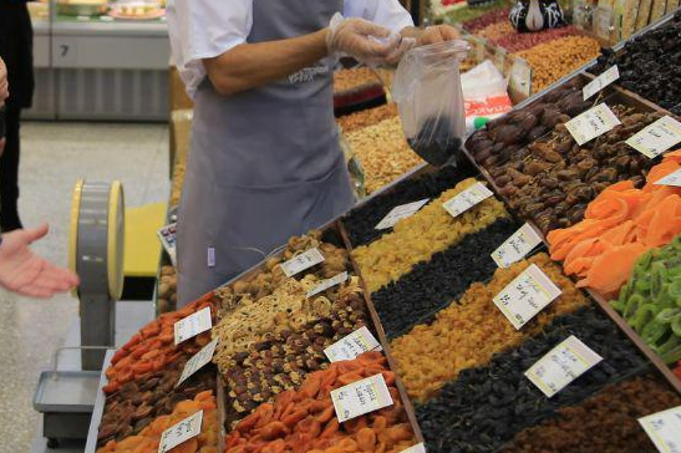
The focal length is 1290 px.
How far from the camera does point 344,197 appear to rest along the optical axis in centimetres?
322

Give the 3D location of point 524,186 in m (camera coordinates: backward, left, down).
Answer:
(-2.58, -0.36, -0.08)

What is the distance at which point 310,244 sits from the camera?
9.59ft

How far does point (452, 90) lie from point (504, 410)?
1075 millimetres

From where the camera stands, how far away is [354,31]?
2.71 meters

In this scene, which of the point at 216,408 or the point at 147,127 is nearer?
the point at 216,408

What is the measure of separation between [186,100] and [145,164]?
147cm

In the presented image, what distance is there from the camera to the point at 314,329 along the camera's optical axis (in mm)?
2494

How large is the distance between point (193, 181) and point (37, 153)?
484 cm

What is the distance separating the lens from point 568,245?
2.20 meters

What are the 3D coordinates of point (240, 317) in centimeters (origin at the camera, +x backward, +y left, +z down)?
(-265, 21, 19)

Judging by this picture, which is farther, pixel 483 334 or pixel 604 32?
pixel 604 32

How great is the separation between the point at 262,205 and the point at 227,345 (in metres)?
0.58

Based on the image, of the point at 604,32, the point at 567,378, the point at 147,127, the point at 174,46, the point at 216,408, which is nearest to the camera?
the point at 567,378

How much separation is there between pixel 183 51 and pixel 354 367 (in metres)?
0.97

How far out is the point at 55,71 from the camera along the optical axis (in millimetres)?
8638

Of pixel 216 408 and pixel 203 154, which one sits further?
pixel 203 154

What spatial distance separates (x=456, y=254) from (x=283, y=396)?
47 cm

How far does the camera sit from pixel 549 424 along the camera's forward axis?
1.79 metres

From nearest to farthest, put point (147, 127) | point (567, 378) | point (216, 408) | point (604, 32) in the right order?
1. point (567, 378)
2. point (216, 408)
3. point (604, 32)
4. point (147, 127)

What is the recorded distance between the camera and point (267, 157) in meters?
3.01

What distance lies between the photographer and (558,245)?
222cm

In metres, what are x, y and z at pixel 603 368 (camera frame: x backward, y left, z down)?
(-1.84, -0.36, 0.19)
